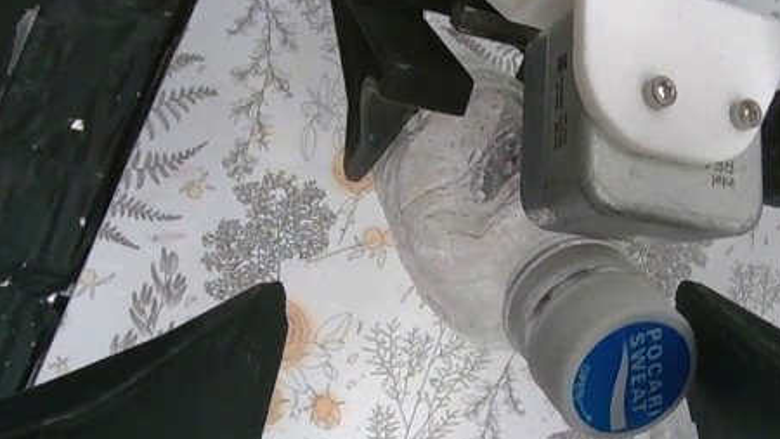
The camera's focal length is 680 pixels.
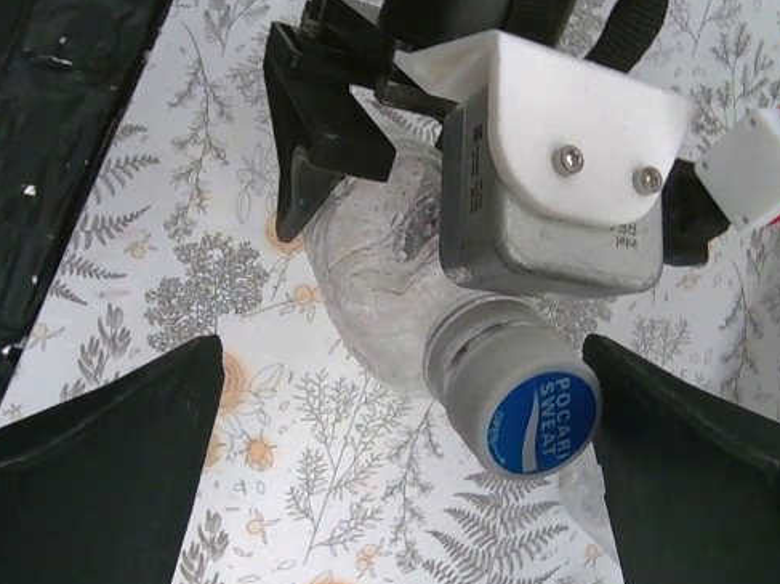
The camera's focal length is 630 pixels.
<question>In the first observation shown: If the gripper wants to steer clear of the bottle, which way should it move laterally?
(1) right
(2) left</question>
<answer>2</answer>
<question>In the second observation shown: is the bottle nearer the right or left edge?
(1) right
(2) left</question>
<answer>1</answer>
